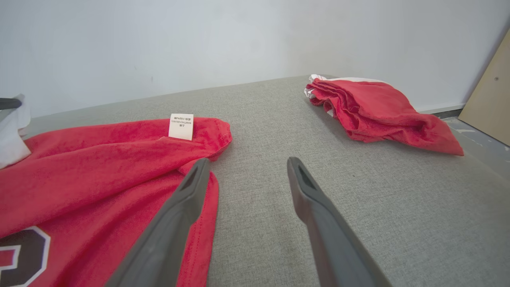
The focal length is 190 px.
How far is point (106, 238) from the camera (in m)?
0.151
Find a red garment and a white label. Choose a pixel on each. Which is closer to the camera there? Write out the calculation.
Red garment: pixel (87, 189), depth ≈ 15.5 cm
White label: pixel (181, 120), depth ≈ 22.5 cm
Compare the depths: 15.5 < 22.5
Answer: red garment
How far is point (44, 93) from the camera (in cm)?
51.2
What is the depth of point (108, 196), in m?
0.167
